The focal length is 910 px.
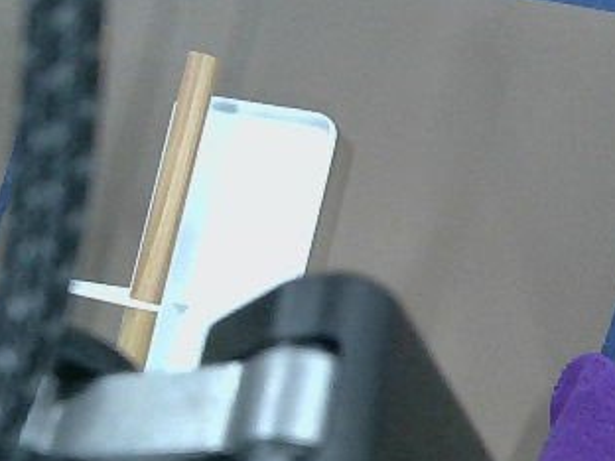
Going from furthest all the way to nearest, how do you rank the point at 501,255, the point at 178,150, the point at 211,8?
the point at 211,8, the point at 501,255, the point at 178,150

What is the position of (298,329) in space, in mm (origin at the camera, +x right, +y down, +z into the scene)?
(-1, 10, 94)

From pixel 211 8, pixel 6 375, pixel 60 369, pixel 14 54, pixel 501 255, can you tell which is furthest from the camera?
pixel 14 54

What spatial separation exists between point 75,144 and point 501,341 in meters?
0.399

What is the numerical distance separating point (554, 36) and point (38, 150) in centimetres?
42.6

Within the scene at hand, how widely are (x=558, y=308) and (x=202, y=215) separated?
8.53 inches

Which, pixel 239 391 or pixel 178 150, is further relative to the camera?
pixel 178 150

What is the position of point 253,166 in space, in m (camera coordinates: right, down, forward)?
(-0.031, -0.037, 0.534)

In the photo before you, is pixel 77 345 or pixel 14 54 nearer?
pixel 77 345

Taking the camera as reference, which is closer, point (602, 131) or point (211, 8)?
point (602, 131)

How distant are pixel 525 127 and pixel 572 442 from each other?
22.4cm

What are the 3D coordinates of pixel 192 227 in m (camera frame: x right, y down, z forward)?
(-0.068, -0.001, 0.547)

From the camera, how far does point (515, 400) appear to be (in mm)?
449

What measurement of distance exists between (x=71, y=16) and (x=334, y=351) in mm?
40

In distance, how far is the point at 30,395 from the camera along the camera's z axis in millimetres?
88

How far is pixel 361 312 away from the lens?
0.094 metres

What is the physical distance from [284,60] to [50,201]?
466 millimetres

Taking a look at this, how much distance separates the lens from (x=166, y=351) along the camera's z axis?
0.541m

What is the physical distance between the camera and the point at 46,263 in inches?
3.28

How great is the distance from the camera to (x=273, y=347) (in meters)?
0.094

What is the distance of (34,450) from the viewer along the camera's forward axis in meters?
0.103

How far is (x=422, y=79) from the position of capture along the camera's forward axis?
498 millimetres

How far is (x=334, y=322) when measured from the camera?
93 millimetres
